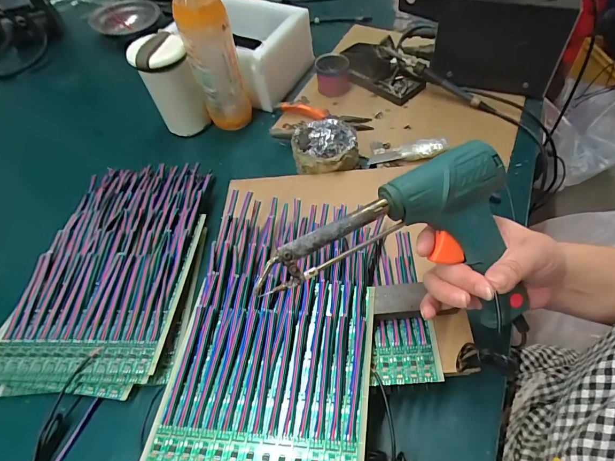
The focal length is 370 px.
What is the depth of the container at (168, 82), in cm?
52.8
